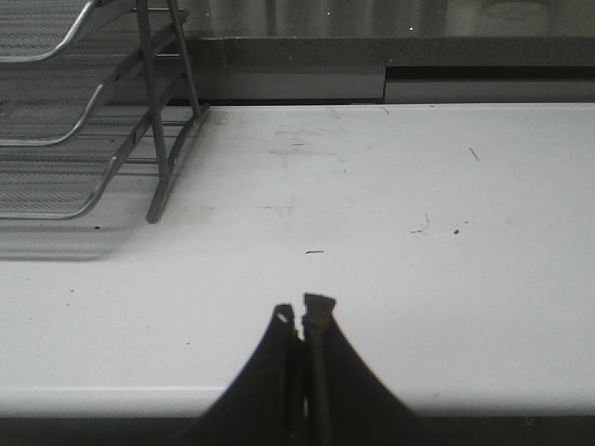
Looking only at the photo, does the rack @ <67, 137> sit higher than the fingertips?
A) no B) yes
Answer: B
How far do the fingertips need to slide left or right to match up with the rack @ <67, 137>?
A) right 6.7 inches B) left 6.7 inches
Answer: B
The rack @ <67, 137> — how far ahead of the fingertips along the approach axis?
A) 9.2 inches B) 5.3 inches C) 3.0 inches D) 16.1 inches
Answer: A
